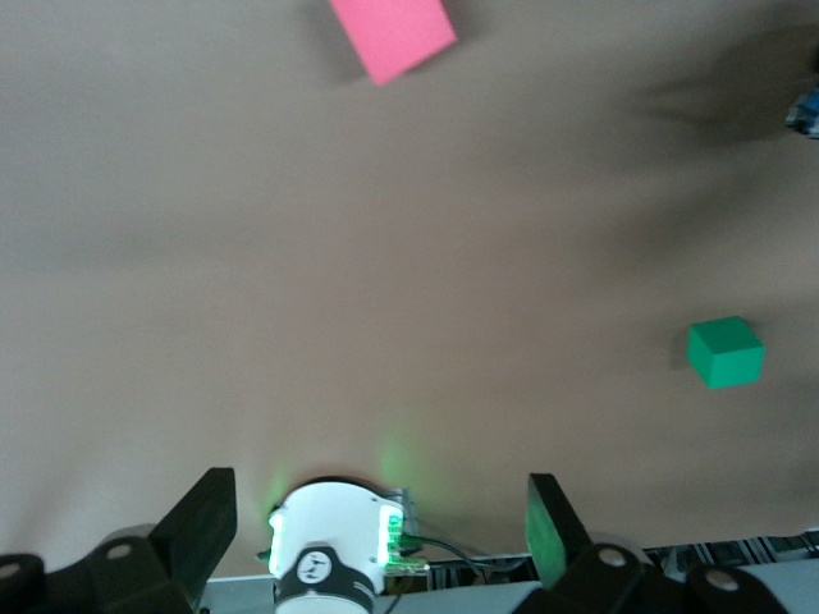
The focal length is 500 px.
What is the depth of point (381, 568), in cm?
64.6
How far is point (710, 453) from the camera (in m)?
0.66
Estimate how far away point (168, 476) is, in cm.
66.0
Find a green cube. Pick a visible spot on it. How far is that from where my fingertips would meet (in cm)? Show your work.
Where the fingertips would meet: at (382, 499), depth: about 16.4 cm
Green cube: at (726, 352), depth: about 48.9 cm
Forward = object depth - fingertip depth = 48.9 - 16.4 = 32.5 cm
Right of the fingertips: about 32.1 cm
Down from the fingertips: about -2.2 cm
Straight-line distance = sqrt(forward^2 + right^2 + down^2) = sqrt(32.5^2 + 32.1^2 + (-2.2)^2) = 45.7 cm
